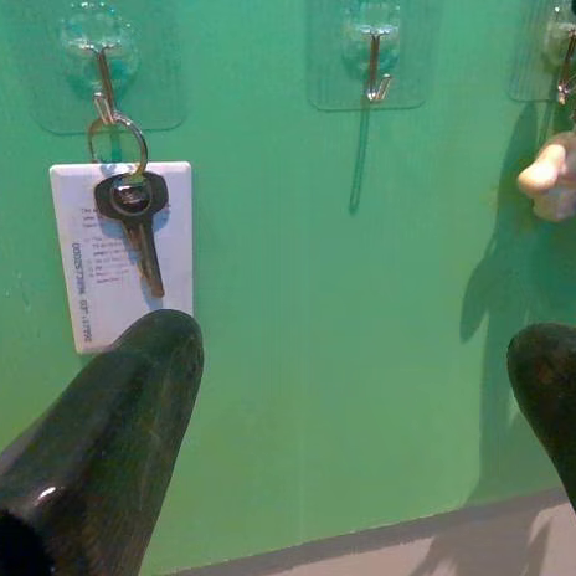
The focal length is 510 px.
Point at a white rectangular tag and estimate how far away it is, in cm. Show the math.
Pixel: (127, 250)
Endpoints: (63, 259), (192, 254)
Apparent size = sqrt((192 - 63)^2 + (259 - 254)^2) = 129 px
True size: about 5.1 cm
Depth = focal length * true size / apparent size = 510 * 5.1 / 129 = 20.2 cm
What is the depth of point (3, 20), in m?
0.167
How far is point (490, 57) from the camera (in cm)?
21.5
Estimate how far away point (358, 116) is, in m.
0.214
